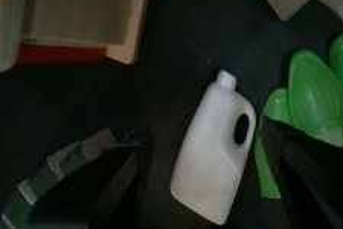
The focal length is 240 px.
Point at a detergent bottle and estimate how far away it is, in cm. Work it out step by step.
Position in the image: (212, 151)
Opposite edges: (186, 136), (247, 156)
Size in the image = sqrt((247 - 186)**2 + (156 - 136)**2) = 64 px
Real size ~ 4.0 cm
Depth = focal length * real size / size in the image = 240 * 4.0 / 64 = 15.0 cm
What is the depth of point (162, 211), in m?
0.184
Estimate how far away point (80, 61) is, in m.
0.180
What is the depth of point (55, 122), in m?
0.189
